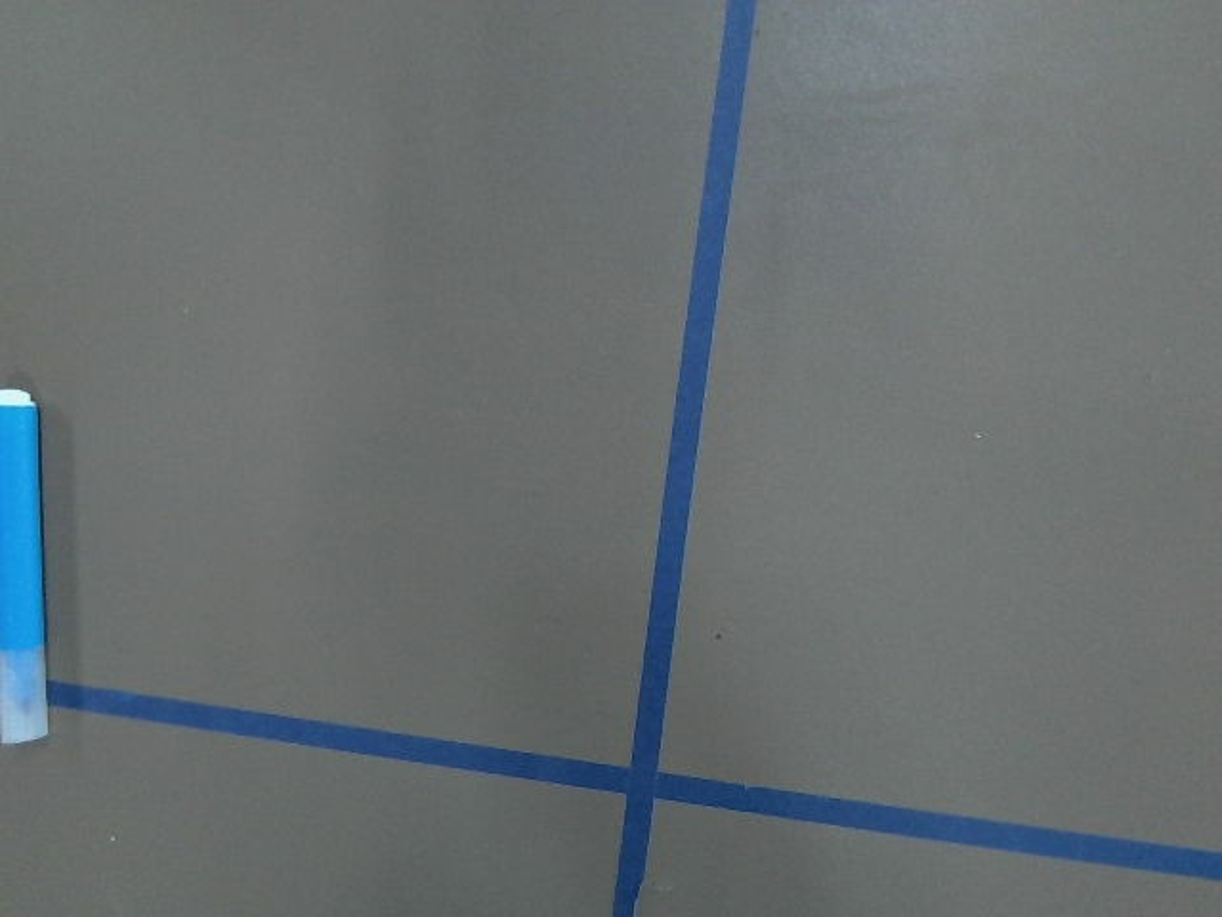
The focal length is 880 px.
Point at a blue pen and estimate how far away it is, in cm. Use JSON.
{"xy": [23, 635], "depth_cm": 33.4}
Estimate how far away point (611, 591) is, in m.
0.323
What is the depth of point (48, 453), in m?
0.342
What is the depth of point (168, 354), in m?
0.336
